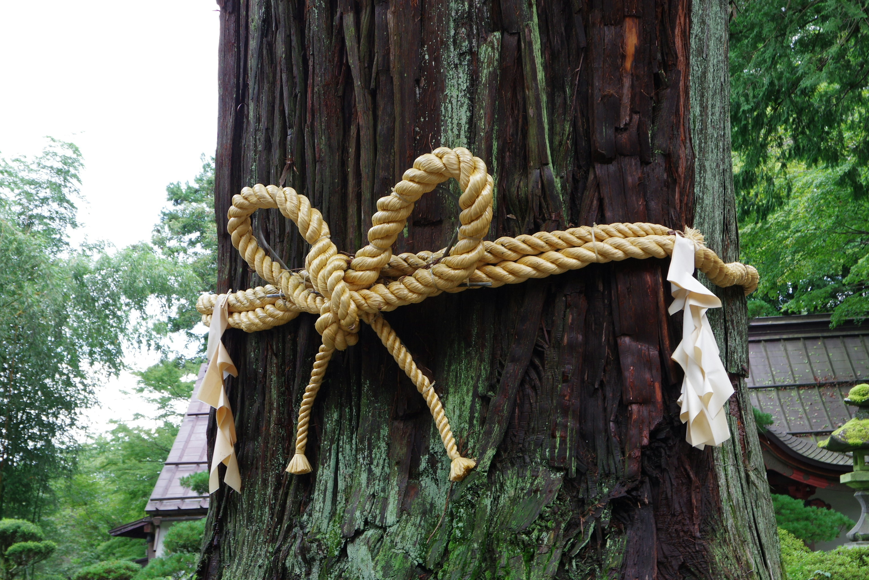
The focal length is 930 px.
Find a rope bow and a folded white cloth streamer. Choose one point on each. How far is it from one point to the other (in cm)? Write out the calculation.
Rope bow: pixel (414, 273), depth ≈ 241.1 cm
Folded white cloth streamer: pixel (698, 354), depth ≈ 239.0 cm
Gap in the image plane ≈ 76.1 cm
Depth gap = 241.1 − 239.0 = 2.1 cm
Total distance = √(gap in the image plane² + depth gap²) = √(76.1² + 2.1²) = 76.1 cm
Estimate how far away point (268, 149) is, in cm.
255.2
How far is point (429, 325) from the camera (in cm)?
245.1
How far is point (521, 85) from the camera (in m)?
2.438
